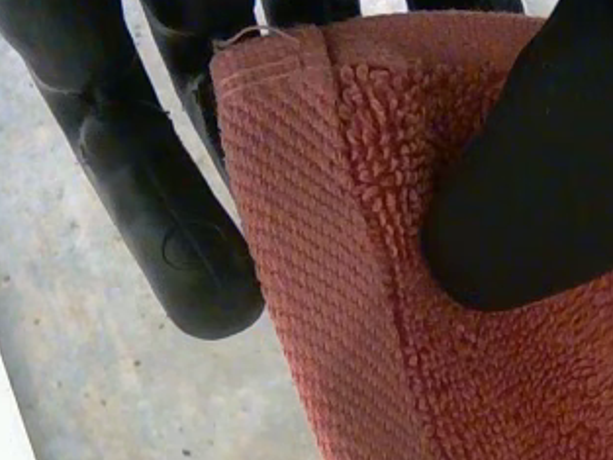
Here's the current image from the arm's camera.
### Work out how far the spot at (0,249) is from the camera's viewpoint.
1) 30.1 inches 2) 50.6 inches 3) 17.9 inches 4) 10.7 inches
1

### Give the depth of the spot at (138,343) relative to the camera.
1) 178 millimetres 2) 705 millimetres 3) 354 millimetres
2

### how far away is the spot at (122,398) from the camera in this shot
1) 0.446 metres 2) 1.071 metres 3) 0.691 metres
3

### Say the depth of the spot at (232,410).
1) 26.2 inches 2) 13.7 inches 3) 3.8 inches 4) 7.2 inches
1

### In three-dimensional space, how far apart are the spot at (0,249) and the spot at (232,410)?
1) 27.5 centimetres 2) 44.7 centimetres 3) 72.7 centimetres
1

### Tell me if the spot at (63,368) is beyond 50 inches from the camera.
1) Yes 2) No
2

